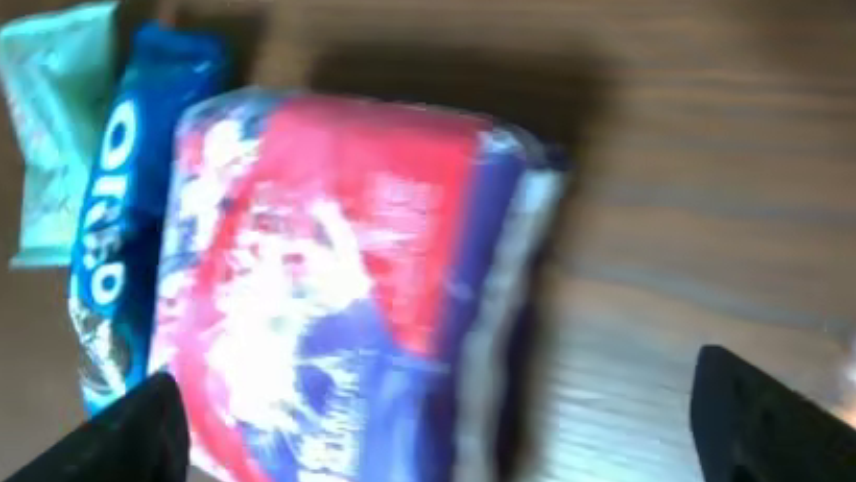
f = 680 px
1. To place the packet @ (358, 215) at the blue Oreo pack, would a person move it down or up in the picture?
Up
2. In the photo, is the blue Oreo pack further right or further left than the packet?
Left
